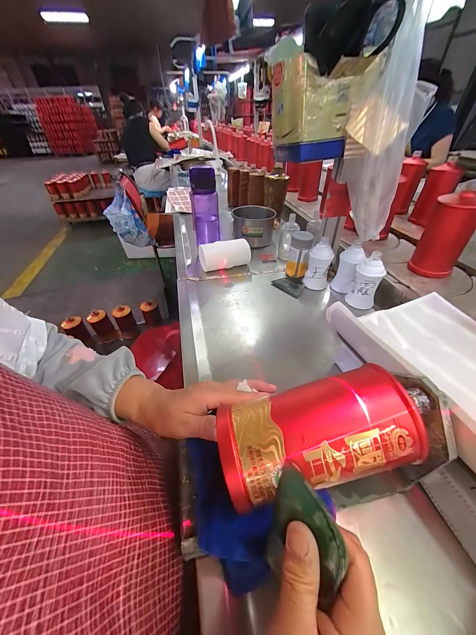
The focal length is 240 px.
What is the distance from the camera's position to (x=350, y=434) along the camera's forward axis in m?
0.186

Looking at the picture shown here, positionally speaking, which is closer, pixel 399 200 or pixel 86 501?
pixel 86 501

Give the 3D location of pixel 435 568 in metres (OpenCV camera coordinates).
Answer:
(0.187, 0.238, 0.224)

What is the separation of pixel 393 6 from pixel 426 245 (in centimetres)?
41.4

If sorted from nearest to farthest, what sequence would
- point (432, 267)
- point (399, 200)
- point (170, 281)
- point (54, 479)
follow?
1. point (54, 479)
2. point (432, 267)
3. point (399, 200)
4. point (170, 281)

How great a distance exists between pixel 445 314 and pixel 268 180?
71.6 centimetres

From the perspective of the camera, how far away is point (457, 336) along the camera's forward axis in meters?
0.371

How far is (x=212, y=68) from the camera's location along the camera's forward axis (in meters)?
2.051

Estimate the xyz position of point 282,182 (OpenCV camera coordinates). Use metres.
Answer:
(0.160, -0.481, 0.846)

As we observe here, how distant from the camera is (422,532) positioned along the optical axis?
0.801ft

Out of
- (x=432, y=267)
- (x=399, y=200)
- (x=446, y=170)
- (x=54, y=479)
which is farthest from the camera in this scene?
(x=399, y=200)

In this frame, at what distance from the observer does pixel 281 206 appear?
89.8cm

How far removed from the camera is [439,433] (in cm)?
21.8

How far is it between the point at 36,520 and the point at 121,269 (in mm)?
2251

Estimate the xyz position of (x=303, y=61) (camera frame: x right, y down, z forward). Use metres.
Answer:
(0.095, -0.369, 0.342)

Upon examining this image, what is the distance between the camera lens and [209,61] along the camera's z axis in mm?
1983

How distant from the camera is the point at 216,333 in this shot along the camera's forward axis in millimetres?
461

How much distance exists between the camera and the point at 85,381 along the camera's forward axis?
10.70 inches

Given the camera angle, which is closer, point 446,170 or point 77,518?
point 77,518

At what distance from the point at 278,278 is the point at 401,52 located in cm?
42.3

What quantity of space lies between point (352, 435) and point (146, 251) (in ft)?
7.419

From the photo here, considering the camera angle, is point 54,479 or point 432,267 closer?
point 54,479

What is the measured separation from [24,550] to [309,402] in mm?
212
